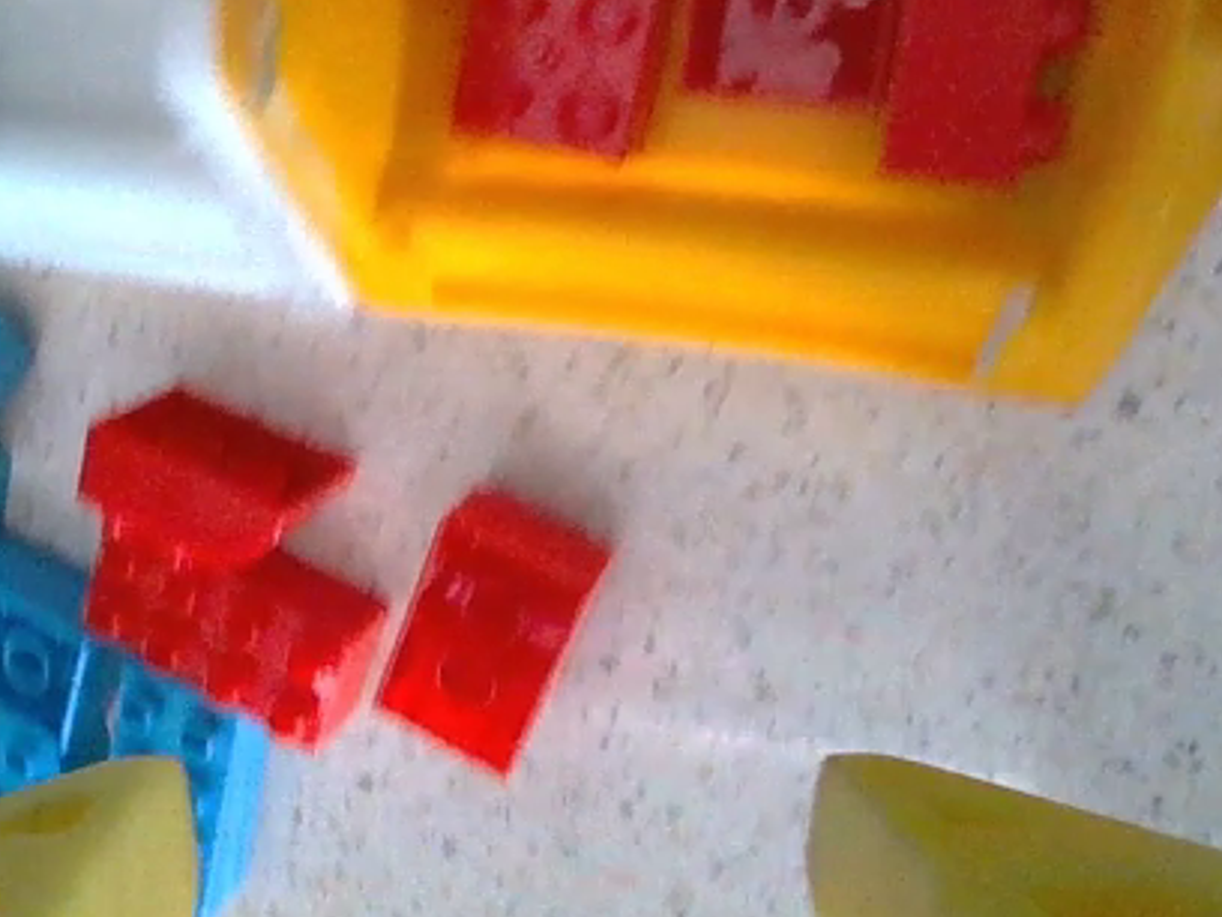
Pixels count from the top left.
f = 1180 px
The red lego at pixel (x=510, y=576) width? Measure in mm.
30 mm
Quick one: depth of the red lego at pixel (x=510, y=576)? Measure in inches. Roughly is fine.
9 in
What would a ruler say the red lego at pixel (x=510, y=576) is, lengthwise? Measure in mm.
49 mm
